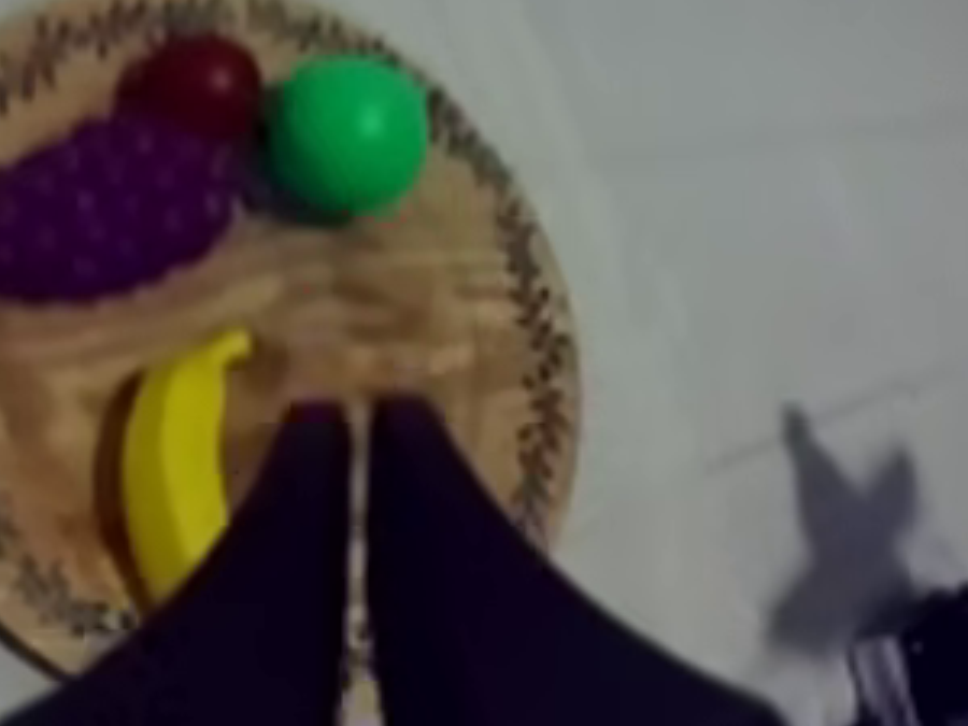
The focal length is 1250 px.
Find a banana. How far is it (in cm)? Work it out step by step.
Position in the image: (172, 433)
Edges: (125, 456), (221, 469)
Size in pixels = √((221 - 125)² + (469 - 456)²) = 97 px
True size ≈ 3.5 cm
Distance from the camera = focal length · true size / size in pixels = 1250 · 3.5 / 97 = 45.1 cm
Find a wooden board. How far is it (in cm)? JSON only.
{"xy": [414, 298], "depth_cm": 56.2}
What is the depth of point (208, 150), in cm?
48.4
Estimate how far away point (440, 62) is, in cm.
63.8
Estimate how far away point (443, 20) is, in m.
0.65
